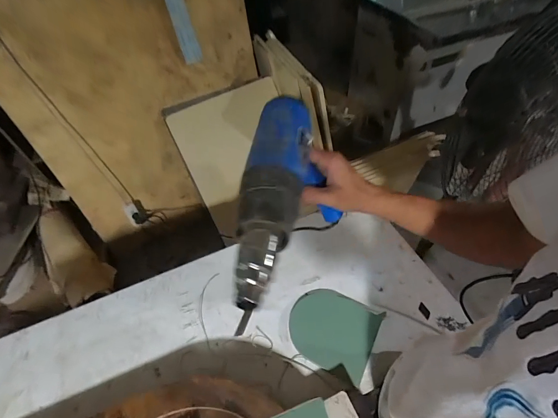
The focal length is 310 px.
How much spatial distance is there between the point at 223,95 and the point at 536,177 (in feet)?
6.051

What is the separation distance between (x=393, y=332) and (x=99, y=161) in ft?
4.711

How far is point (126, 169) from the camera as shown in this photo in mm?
1540

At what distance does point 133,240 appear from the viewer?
1.810m

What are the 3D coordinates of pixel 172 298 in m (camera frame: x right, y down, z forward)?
(-0.251, 0.212, 0.734)

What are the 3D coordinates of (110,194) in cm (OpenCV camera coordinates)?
(-84.1, -7.3, 154.4)

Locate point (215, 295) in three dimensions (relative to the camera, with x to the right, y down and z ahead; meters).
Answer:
(-0.149, 0.202, 0.726)

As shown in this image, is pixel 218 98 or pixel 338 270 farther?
pixel 218 98

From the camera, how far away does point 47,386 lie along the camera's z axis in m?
0.606

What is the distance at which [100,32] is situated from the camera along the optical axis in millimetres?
1224

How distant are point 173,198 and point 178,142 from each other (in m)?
0.322

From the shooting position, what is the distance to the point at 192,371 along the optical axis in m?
0.624

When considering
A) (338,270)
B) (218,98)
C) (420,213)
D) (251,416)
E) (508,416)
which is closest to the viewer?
(508,416)

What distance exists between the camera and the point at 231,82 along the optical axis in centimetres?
183.5

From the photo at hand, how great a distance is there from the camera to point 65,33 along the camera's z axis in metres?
1.167

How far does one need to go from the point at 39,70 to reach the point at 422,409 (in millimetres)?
1561

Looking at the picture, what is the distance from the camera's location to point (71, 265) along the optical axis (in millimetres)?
1424

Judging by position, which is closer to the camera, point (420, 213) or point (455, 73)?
point (420, 213)

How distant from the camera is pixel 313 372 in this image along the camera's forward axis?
612 mm

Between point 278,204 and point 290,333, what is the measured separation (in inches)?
17.14

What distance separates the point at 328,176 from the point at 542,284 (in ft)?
0.810

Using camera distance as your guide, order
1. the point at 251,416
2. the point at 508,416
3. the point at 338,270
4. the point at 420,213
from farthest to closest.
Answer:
the point at 338,270 > the point at 251,416 > the point at 420,213 > the point at 508,416

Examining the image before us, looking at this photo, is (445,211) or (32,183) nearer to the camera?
(445,211)
